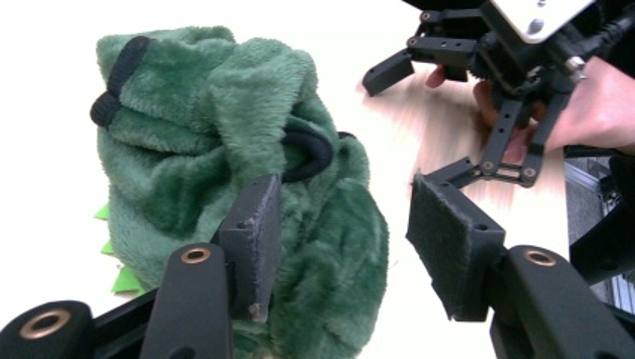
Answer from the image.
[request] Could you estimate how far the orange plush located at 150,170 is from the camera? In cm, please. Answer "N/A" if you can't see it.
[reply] N/A
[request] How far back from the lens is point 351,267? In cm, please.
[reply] 14.1
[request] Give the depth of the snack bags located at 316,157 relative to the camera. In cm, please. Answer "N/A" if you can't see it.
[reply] N/A
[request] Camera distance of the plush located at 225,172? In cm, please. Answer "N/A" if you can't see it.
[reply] 14.8
